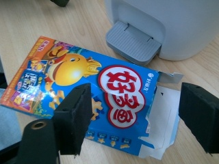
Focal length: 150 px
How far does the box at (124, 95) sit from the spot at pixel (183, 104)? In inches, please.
2.2 inches
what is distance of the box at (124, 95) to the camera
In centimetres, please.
13.6 centimetres
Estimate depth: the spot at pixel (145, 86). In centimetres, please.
14.2 centimetres
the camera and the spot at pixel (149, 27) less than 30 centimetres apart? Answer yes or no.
yes
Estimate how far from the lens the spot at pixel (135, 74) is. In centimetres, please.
15.1 centimetres
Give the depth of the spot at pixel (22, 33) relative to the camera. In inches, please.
9.8 inches
